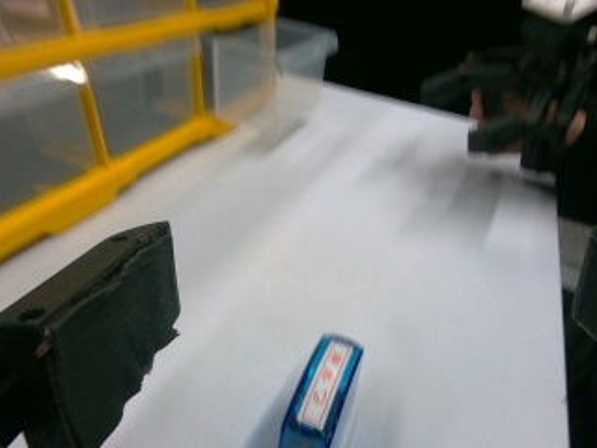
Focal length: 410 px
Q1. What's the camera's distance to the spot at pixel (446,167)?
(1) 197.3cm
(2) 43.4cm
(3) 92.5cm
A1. (2) 43.4cm

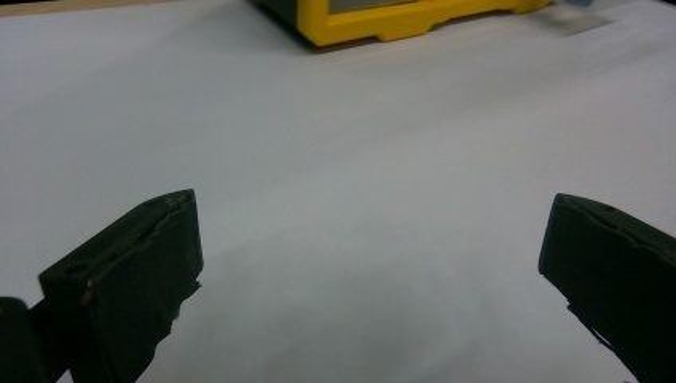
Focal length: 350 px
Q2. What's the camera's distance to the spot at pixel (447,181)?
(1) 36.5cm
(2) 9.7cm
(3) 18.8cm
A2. (3) 18.8cm

